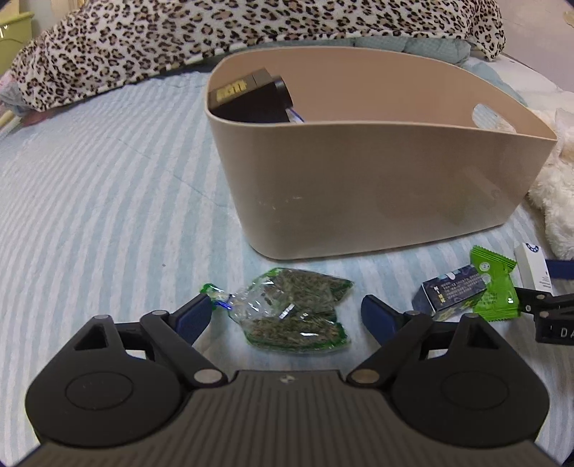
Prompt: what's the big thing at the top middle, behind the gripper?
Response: it's a large tan plastic tub.

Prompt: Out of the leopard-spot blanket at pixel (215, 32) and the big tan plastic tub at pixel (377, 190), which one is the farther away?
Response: The leopard-spot blanket

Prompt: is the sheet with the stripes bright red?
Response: no, it's pale blue

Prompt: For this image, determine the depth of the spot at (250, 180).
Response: Roughly 0.139 meters

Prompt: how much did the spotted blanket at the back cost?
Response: i can't tell its price from a photo.

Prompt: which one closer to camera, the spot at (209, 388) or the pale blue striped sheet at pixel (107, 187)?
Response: The spot at (209, 388)

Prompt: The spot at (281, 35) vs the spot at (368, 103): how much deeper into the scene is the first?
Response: Roughly 0.177 meters

